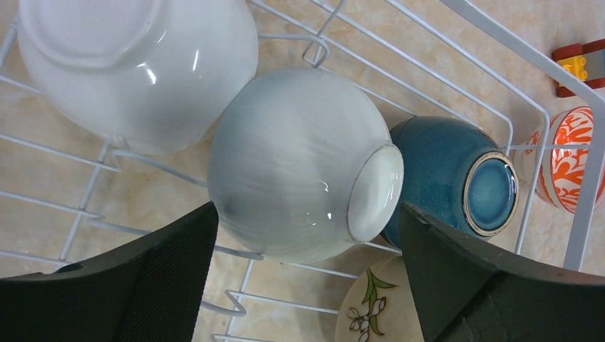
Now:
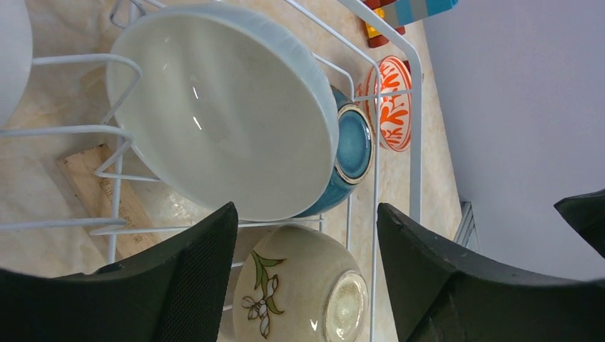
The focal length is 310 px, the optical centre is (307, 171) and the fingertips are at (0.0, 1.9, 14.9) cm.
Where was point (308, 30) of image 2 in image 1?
[479, 78]
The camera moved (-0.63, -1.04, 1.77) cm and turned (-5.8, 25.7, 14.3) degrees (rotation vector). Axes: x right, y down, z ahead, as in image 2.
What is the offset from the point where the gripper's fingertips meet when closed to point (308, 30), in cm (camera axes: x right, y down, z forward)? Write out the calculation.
Same point in image 1: (479, 78)
Lens distortion: small
Corrected for the turn = (479, 78) rotated by (5.8, -25.7, -14.3) degrees = (301, 35)
Disparity in x = 301 - 308 = -7 px, too small to triangulate
Depth by eye ~ 34.3 cm
Right of the camera = (x - centre x) * depth / focal length = (308 - 307) * 34.3 / 310 = 0.1 cm
Down from the camera = (y - centre y) * depth / focal length = (30 - 171) * 34.3 / 310 = -15.6 cm
Offset = (right, down, depth) - fingertips = (0.1, -15.6, 34.3) - (0.0, 1.9, 14.9) = (0.1, -17.5, 19.4) cm
Between the fingers? no
